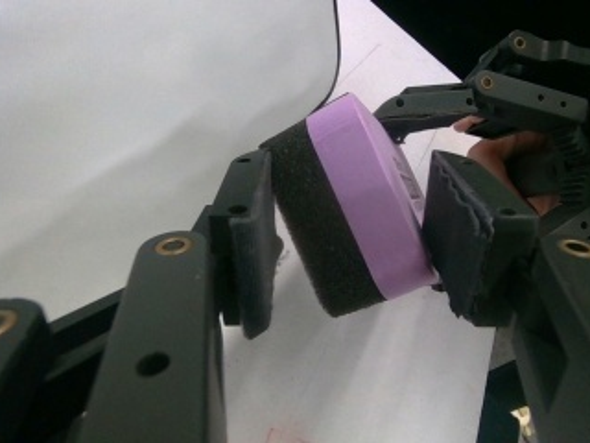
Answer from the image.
If you measured the black felt with a tape, what would you get along its longest side?
Options: 11.8 cm | 8.3 cm | 5.8 cm | 4.1 cm
5.8 cm
Distance of the black felt from the lens?
Options: 45.7 cm | 11.5 cm | 5.8 cm | 22.9 cm
11.5 cm
